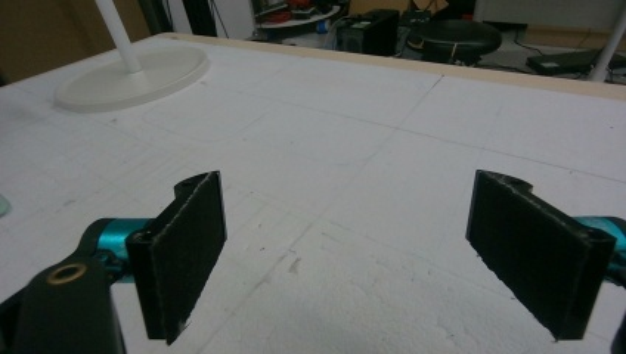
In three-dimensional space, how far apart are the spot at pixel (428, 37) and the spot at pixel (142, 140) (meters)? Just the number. 1.050
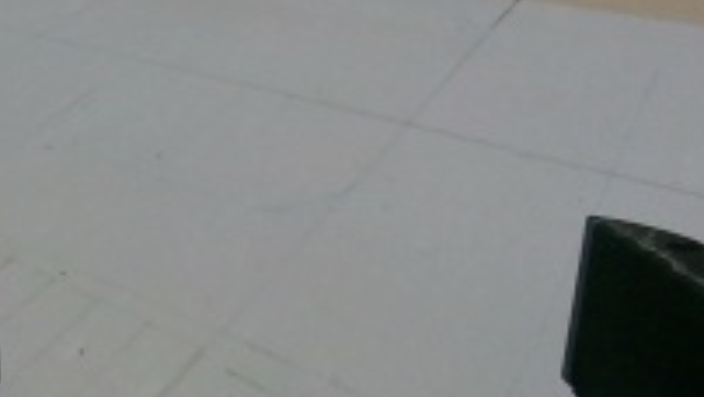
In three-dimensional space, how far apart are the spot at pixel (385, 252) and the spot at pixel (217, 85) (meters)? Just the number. 0.127
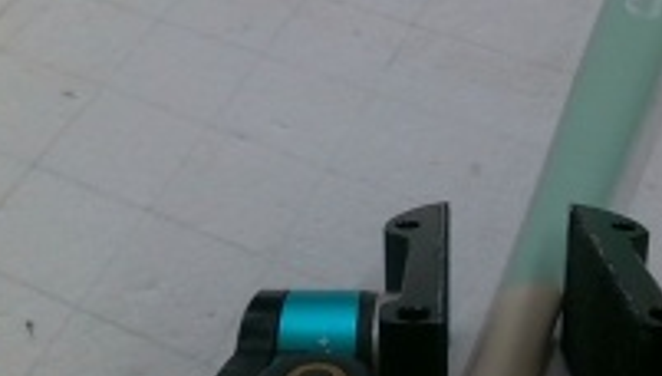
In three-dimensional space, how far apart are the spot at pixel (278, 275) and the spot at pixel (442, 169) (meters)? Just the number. 0.034
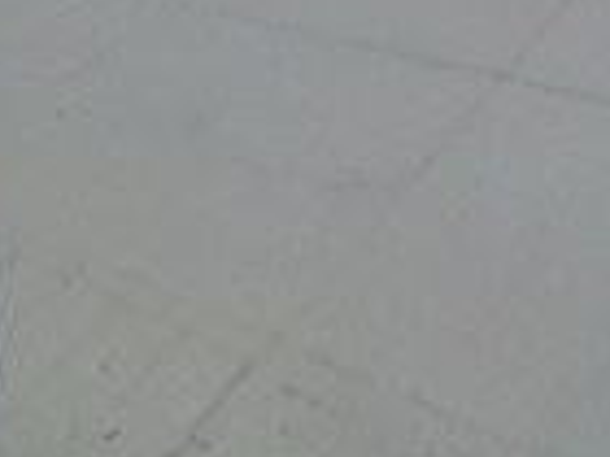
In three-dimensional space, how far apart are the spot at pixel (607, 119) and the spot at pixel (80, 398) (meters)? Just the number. 0.163
